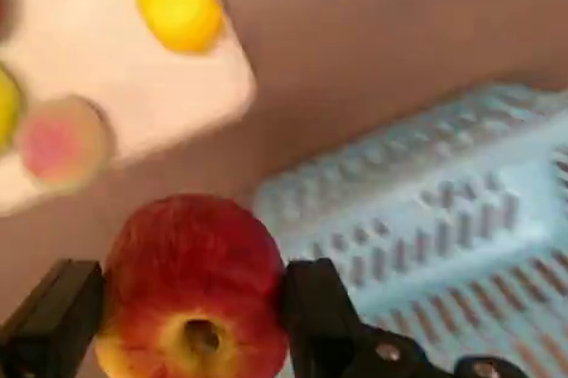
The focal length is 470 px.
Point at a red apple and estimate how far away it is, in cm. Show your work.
Position in the image: (191, 289)
Opposite edges: (105, 290), (278, 311)
Span in the image = sqrt((278 - 105)^2 + (311 - 290)^2) = 174 px
Real span ≈ 5.0 cm
Depth = focal length * real span / span in the image = 470 * 5.0 / 174 = 13.5 cm
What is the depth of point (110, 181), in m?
0.45
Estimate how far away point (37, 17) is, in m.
0.41
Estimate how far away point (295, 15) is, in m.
0.40
